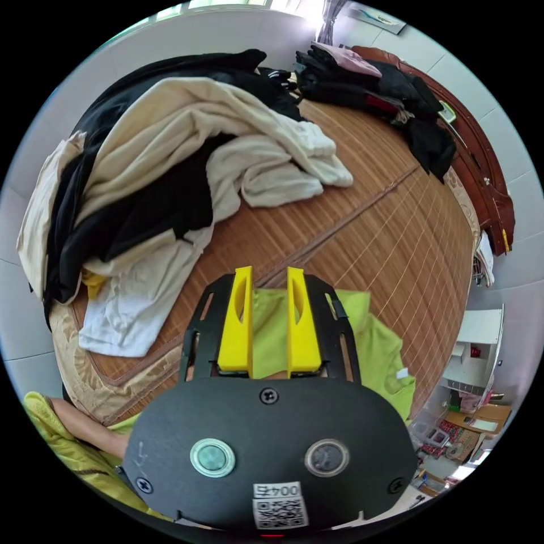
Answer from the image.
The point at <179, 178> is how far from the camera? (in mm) Roughly 191 mm.
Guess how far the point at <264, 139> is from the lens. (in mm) It's roughly 226 mm from the lens.
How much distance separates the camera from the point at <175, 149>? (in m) The point at <175, 149> sits about 0.165 m away.
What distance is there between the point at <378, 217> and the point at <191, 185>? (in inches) Straight line: 18.5 in.
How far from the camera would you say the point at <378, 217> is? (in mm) About 380 mm from the camera.
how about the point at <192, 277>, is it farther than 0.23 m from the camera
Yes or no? Yes
